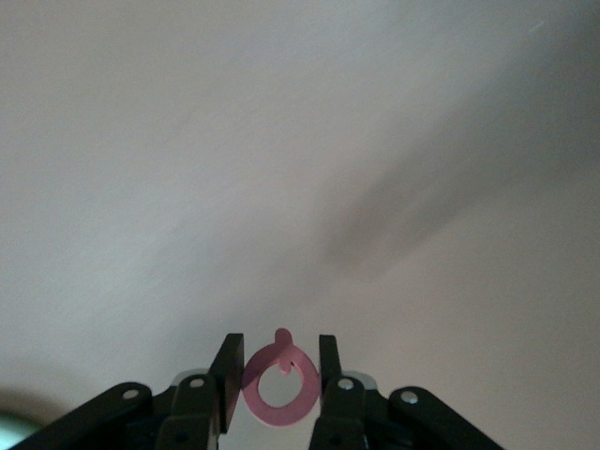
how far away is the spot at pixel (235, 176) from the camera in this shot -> About 23.1 cm.
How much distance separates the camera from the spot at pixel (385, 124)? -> The camera is 21.7 cm from the spot at pixel (385, 124).
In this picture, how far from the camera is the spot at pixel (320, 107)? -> 21.7 cm.
